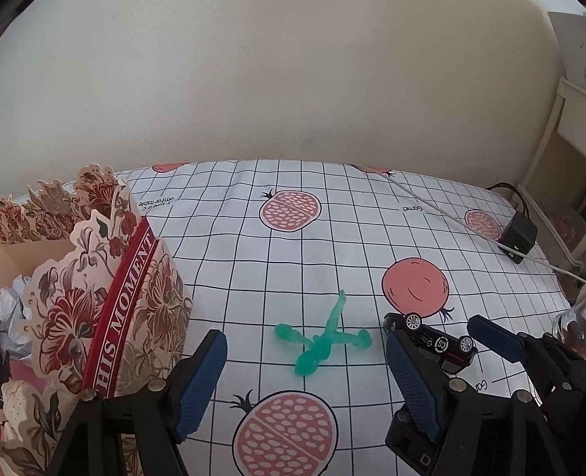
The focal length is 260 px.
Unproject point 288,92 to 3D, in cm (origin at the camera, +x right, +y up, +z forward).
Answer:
(-0.8, 21.4, 33.1)

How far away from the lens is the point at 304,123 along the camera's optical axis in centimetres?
36.6

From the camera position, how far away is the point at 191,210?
0.264 m

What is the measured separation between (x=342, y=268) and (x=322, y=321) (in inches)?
2.13

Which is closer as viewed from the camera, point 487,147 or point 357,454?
point 357,454

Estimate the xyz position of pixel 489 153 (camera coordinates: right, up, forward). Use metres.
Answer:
(0.363, 0.172, 0.356)

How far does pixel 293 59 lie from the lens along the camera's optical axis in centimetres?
29.5

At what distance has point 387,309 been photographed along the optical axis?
18.6 centimetres

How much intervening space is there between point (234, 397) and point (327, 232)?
16.8cm

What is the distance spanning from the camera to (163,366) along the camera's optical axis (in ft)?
0.397

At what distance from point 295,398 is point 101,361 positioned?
0.381 feet

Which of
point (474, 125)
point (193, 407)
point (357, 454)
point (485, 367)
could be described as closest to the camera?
point (193, 407)

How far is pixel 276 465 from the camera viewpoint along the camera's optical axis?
0.345 feet

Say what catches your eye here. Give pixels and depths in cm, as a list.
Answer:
- car (431,340): 13.6 cm
- tablecloth (265,251): 22.4 cm
- flowery paper box (110,309): 8.4 cm

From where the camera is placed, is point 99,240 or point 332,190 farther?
point 332,190

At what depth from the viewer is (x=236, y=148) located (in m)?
0.395

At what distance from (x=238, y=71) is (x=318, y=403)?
39.7 centimetres

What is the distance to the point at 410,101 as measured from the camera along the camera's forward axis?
0.323 meters
